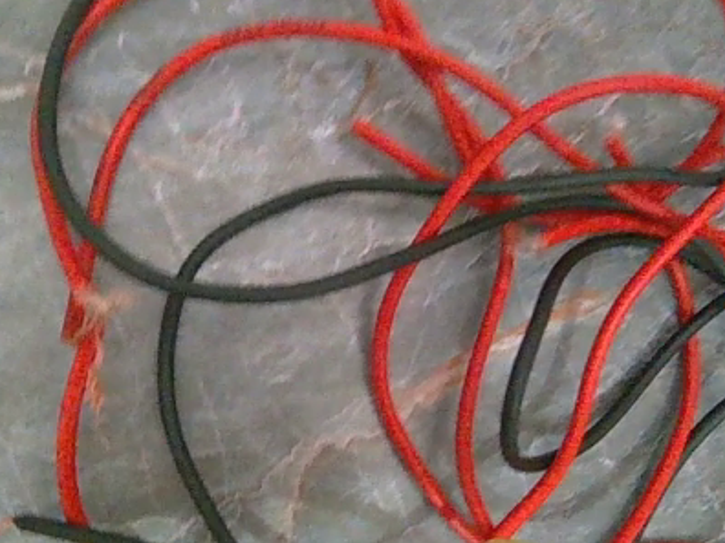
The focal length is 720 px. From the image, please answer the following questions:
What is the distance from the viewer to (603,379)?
0.161 meters

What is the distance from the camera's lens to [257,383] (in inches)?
5.56

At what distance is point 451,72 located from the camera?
0.496ft

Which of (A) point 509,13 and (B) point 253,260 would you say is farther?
(A) point 509,13

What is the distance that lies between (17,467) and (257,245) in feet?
0.201

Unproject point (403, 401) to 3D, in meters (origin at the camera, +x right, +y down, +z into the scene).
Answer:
(0.008, 0.027, 0.148)

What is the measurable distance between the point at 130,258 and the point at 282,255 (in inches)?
1.16

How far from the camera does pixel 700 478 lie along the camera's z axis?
0.540 ft

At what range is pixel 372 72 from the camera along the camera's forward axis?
0.505 ft

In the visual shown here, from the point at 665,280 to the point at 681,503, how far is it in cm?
5.1

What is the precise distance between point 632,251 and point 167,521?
0.116 meters

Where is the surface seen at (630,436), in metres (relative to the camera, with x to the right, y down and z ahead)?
(0.060, 0.037, 0.161)

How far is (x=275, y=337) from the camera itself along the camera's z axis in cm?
14.3

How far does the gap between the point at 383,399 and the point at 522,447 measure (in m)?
0.034

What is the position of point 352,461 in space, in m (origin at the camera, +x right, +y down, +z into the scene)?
(-0.002, 0.039, 0.144)

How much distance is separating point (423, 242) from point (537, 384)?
4.3 cm

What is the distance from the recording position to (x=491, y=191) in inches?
5.75

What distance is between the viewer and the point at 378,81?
15.4 centimetres

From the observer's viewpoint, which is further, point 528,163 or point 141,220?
point 528,163

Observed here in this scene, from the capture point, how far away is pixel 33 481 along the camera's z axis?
0.129m

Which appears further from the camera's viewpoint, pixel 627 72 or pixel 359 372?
pixel 627 72
